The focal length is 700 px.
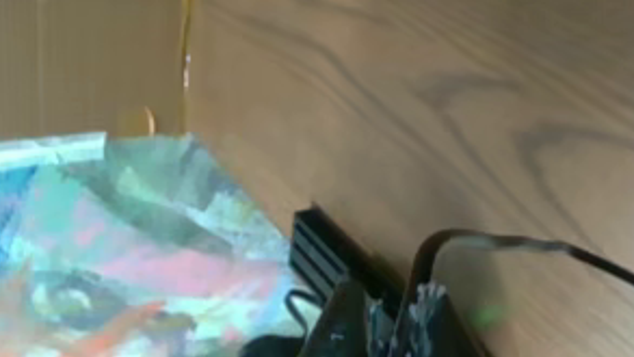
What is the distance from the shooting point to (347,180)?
62.1 centimetres

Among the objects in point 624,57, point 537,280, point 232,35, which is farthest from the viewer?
point 232,35

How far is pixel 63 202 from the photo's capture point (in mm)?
961

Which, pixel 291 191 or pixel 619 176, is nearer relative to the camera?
pixel 619 176

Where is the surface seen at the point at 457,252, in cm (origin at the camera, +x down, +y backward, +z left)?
(5.2, -50.2, -10.1)

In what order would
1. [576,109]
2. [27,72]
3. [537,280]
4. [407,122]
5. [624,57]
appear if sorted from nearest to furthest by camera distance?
[624,57], [576,109], [537,280], [407,122], [27,72]

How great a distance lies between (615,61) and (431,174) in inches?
7.19

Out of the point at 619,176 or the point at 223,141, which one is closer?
the point at 619,176

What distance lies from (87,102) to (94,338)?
14.77 inches

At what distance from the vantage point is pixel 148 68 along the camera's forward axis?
36.42 inches

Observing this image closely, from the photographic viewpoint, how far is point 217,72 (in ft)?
2.801

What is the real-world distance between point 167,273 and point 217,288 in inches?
3.81

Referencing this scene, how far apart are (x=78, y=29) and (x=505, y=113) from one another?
0.602m

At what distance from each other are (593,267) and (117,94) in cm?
68.7

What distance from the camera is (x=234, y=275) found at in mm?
1166

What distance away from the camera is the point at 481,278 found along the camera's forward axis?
1.590 feet

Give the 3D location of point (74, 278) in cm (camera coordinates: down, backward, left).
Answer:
(13.5, -102.4, 33.3)

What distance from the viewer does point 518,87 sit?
42.6cm

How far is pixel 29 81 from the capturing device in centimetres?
86.2

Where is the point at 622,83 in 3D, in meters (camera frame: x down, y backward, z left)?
(-0.050, -0.360, -0.163)

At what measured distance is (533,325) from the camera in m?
0.447

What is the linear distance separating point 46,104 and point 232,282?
43.1 centimetres

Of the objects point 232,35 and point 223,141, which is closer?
point 232,35
